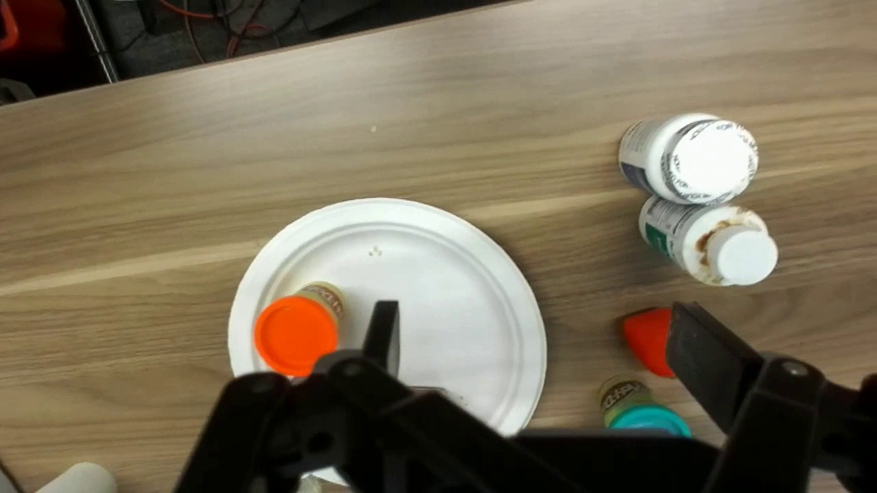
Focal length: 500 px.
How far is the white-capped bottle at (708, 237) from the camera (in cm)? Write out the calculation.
Actual size ≈ 3.9 cm
Endpoints: (704, 282), (711, 206)
Size in pixels = √((711 − 704)² + (282 − 206)²) = 76 px
Depth = focal length × actual size / size in pixels = 500 × 3.9 / 76 = 25.7 cm
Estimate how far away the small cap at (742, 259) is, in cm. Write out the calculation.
Actual size ≈ 2.8 cm
Endpoints: (742, 226), (742, 285)
Size in pixels = 285 − 226 = 59 px
Depth = focal length × actual size / size in pixels = 500 × 2.8 / 59 = 23.7 cm
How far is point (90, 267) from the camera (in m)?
0.37
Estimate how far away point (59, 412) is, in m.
0.40
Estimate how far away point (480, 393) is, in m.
0.36
